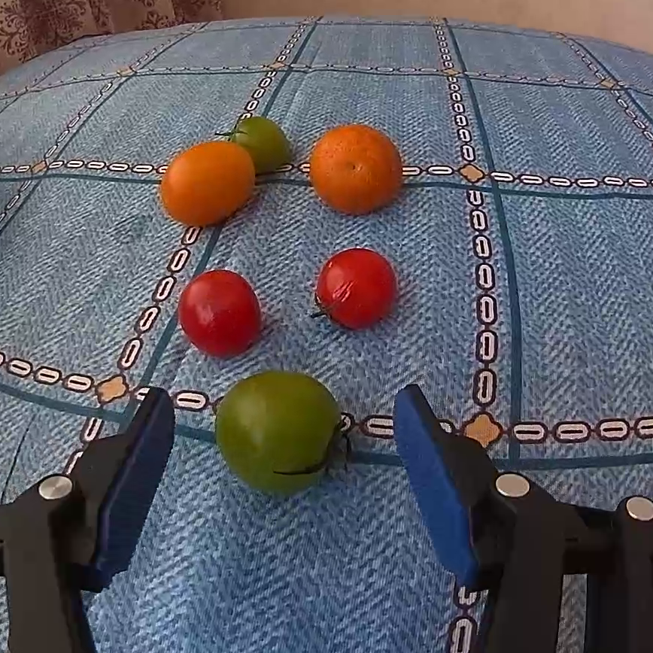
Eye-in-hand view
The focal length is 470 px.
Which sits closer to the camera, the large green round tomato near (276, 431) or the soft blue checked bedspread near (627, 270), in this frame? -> the large green round tomato
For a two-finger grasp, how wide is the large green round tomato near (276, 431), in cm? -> approximately 3.3 centimetres
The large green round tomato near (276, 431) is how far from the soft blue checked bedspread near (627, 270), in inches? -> approximately 6.3 inches
